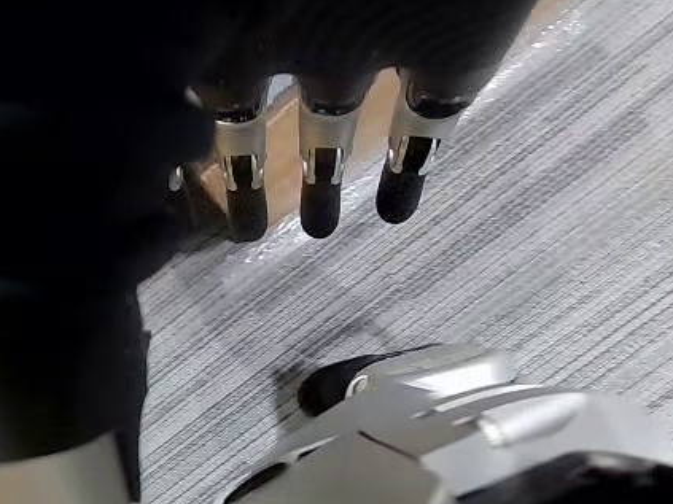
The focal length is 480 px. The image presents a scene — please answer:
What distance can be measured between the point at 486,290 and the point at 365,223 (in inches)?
6.24

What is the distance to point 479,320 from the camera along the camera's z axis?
0.555m

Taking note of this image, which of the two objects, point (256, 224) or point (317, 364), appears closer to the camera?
point (256, 224)

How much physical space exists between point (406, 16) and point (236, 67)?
0.088 feet

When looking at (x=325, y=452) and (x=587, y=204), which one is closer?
(x=325, y=452)

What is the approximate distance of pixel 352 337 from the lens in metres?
0.548

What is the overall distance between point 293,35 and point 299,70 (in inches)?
0.42

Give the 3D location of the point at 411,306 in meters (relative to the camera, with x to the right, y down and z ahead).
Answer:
(0.084, 0.063, 0.557)

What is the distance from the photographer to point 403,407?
8.17 inches

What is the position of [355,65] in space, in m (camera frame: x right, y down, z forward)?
(0.003, -0.028, 0.077)

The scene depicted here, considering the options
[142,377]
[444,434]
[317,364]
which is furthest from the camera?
[317,364]

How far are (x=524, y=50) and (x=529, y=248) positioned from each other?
0.251 m

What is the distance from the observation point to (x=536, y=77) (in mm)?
630

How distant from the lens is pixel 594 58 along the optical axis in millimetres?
631

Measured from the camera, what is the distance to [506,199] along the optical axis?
23.24 inches

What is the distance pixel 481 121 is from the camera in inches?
24.54

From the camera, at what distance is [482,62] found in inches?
3.42

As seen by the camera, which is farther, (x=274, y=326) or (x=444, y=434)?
(x=274, y=326)

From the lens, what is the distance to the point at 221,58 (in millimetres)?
65

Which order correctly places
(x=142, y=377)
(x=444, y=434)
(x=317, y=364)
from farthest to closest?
(x=317, y=364), (x=444, y=434), (x=142, y=377)

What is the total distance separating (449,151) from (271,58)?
1.851 ft

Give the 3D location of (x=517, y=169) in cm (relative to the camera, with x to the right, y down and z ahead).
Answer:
(20.8, -9.4, 60.0)

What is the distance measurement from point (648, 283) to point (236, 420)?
0.483 m
